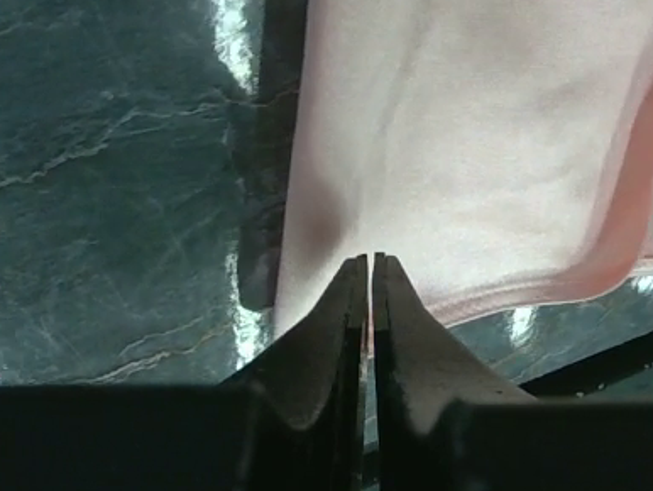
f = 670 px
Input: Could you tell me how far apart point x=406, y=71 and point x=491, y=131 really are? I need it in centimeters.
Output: Taking depth into account, point x=406, y=71 and point x=491, y=131 are 3.3 cm apart.
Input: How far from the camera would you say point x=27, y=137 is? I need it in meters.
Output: Measured from the camera, point x=27, y=137 is 0.122 m away.
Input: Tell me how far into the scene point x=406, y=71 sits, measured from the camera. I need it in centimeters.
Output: Relative to the camera, point x=406, y=71 sits at a depth of 14.6 cm.
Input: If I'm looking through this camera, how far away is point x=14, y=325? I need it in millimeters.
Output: The camera is separated from point x=14, y=325 by 143 mm.
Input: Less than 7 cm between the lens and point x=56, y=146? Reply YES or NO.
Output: NO
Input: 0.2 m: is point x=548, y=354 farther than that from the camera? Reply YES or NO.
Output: YES
